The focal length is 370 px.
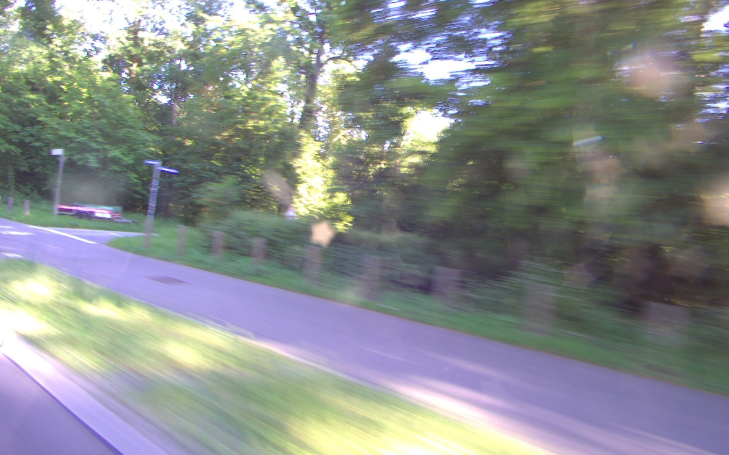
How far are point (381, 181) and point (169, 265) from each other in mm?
6022

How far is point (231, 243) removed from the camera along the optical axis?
10871mm

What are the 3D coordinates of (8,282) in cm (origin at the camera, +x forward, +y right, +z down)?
(595, -569, 69)

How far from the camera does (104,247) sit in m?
12.2

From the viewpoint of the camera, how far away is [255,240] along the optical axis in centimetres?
1055

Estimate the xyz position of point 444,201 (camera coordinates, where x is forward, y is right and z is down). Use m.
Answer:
(6.86, 1.42, -0.64)

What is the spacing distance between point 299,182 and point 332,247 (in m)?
22.4

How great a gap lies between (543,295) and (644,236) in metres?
1.79

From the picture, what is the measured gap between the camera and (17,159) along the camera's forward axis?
25.2 meters

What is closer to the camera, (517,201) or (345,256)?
(517,201)

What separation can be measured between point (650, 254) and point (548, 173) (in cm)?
681

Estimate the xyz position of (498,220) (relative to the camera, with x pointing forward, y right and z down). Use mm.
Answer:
(6426, 2270, -277)

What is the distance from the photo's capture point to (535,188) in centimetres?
555

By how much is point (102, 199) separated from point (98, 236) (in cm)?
627

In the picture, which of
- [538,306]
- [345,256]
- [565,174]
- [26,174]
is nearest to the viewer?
[565,174]

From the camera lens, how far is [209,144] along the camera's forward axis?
25.0 meters

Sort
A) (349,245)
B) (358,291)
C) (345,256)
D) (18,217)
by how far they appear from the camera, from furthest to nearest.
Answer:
(18,217)
(349,245)
(345,256)
(358,291)

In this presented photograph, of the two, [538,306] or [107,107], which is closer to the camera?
[538,306]

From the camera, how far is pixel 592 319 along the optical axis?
7544 mm

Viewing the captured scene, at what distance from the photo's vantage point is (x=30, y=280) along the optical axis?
5.90 metres

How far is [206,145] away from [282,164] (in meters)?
5.06

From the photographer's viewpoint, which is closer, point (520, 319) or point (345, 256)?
point (520, 319)

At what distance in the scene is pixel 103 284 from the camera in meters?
6.94
